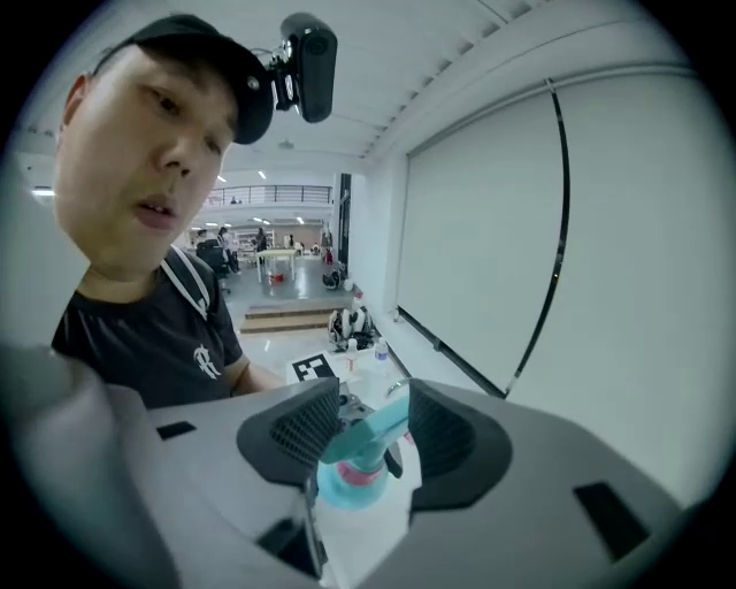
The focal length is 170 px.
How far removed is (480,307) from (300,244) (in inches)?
242.69

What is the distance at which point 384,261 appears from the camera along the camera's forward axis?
2353mm

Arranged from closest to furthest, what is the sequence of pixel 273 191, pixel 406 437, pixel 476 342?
1. pixel 406 437
2. pixel 476 342
3. pixel 273 191

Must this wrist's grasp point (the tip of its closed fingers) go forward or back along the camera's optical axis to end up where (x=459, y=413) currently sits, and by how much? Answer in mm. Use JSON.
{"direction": "back", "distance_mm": 45}

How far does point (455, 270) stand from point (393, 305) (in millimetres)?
1318

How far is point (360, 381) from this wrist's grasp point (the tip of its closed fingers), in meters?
0.850

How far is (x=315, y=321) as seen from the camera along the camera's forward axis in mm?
2856

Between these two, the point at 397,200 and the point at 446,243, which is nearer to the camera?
the point at 446,243

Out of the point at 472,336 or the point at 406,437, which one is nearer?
the point at 406,437

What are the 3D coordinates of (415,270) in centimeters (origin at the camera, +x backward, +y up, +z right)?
(-197.9, 27.4, 50.7)

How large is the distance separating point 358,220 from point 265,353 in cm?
292.0

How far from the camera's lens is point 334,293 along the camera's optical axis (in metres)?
3.755

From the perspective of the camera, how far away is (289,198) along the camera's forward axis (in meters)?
5.170

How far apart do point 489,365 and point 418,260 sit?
4.208ft

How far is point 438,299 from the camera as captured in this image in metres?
1.633

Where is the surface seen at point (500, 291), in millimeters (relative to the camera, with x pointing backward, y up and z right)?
(-993, 18, 849)

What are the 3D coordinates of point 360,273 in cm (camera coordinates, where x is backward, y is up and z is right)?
(-346.2, 42.7, -23.9)

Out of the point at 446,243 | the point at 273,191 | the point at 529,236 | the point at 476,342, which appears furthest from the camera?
the point at 273,191

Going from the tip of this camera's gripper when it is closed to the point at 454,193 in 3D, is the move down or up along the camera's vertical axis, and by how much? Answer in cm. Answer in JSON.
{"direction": "up", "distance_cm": 91.0}

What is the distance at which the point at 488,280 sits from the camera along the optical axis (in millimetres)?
1081

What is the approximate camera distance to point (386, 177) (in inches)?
80.21

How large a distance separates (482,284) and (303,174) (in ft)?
20.268

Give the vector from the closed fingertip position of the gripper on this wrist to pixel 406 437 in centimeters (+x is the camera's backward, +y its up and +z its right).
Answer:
(-48.0, -53.7, 14.7)

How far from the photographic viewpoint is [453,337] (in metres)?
1.460

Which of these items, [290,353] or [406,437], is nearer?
[406,437]

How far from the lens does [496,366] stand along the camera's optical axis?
3.382 ft

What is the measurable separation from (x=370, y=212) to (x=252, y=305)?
276.0cm
